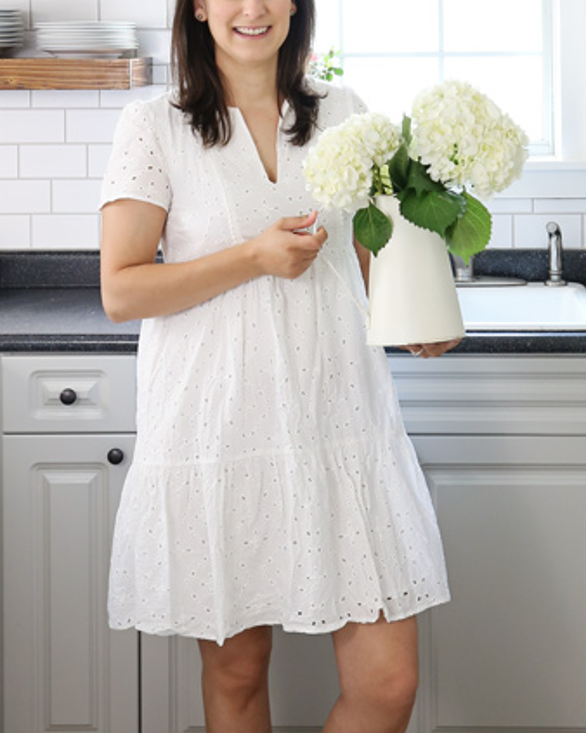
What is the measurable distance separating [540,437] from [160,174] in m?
0.97

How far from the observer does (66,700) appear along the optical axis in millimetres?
2934

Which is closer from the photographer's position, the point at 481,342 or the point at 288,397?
the point at 288,397

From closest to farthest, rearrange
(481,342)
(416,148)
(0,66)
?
(416,148) < (481,342) < (0,66)

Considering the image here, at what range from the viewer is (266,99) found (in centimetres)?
232

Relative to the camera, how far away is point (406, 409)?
9.20 ft

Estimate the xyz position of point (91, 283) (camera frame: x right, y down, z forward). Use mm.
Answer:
(-488, -202, 3506)

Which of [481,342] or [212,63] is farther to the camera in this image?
[481,342]

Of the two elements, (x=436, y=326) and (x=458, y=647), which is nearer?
(x=436, y=326)

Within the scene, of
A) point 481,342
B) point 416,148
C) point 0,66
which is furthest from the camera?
point 0,66

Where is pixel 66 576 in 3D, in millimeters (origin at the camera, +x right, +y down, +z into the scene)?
(-448, 416, 2889)

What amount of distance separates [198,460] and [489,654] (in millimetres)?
891

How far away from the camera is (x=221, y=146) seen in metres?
2.27

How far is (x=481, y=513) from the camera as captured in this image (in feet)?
9.23

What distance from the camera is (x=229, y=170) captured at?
2274 mm

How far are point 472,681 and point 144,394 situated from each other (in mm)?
992

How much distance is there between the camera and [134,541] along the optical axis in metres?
2.37

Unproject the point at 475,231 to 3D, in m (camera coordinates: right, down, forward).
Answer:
(0.27, -0.20, 2.13)

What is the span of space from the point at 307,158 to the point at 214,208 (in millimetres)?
271

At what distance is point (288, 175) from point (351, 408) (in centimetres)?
39

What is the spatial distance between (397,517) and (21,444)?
0.89 m

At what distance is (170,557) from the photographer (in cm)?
233

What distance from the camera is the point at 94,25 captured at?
10.8 feet
